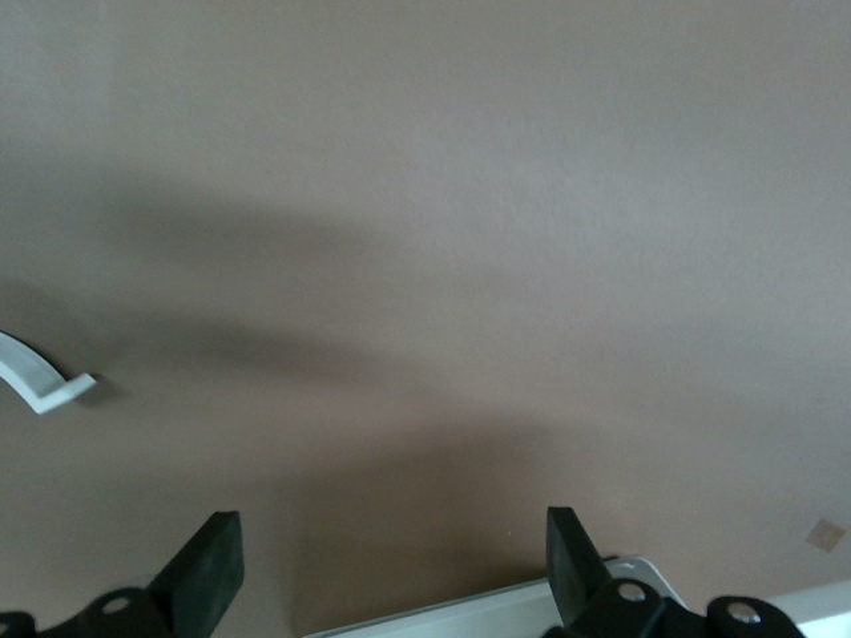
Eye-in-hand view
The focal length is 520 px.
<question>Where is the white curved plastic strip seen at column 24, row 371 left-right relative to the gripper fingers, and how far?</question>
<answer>Looks like 23.0 cm left.</answer>
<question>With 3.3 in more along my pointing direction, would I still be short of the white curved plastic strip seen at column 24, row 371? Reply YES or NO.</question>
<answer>YES</answer>
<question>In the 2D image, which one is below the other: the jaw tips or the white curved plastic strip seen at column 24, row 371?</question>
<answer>The jaw tips appear below the white curved plastic strip seen at column 24, row 371 in the 2D image.</answer>
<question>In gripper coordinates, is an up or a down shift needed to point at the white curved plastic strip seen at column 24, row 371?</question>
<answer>Shift up.</answer>
